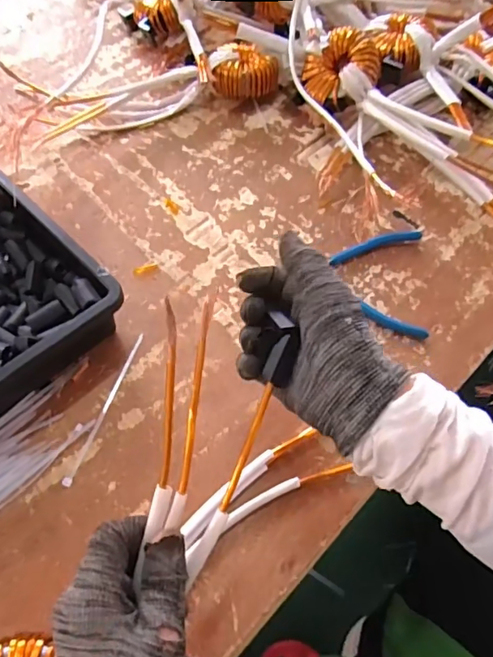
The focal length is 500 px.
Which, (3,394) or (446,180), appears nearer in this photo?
(3,394)

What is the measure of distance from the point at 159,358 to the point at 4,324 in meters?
0.138

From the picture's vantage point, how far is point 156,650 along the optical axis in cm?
26.0

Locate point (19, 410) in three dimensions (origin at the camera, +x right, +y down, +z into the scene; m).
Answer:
(-0.194, 0.070, 0.431)

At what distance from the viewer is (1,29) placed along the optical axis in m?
0.725

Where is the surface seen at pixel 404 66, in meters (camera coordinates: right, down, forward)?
(0.201, -0.333, 0.641)

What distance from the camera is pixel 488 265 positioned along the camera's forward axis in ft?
1.737

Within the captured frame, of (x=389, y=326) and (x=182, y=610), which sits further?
(x=389, y=326)

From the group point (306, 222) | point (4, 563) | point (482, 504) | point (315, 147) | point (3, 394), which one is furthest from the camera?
point (315, 147)

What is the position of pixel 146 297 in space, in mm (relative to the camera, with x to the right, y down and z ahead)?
(-99, -31, 497)

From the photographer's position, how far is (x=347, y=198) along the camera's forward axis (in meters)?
0.568

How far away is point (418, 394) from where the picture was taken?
271 millimetres

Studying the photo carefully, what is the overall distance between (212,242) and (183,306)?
8.5 cm

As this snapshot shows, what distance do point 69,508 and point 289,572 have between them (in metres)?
0.177

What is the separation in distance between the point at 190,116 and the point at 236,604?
546mm

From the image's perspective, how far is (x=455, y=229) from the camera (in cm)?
55.3

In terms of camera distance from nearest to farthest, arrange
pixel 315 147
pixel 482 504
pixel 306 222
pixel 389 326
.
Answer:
pixel 482 504 → pixel 389 326 → pixel 306 222 → pixel 315 147

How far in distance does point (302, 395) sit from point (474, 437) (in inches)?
3.78

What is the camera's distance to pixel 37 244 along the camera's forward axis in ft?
1.600

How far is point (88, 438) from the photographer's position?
0.424m

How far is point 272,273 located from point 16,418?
0.253 m

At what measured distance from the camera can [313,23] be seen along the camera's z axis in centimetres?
62.4

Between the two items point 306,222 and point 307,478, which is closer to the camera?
point 307,478
